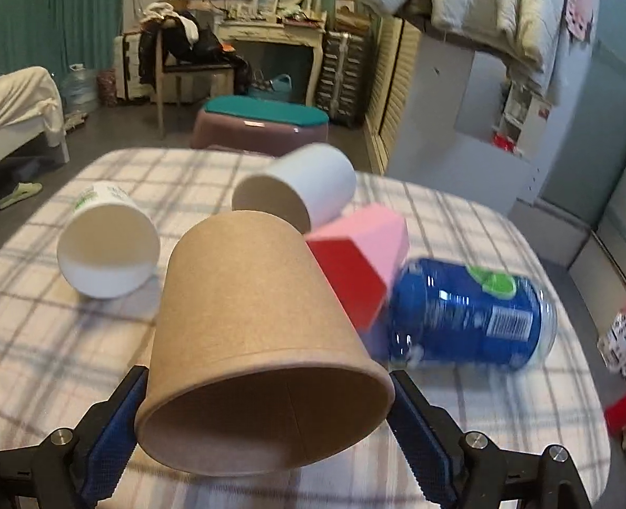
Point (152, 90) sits 2157 millimetres from the camera.
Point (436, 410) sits 83 millimetres from the camera.
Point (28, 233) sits 225 millimetres from the camera.
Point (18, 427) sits 105 millimetres from the camera.
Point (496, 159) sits 1123 millimetres from the camera.
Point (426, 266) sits 178 millimetres from the camera.
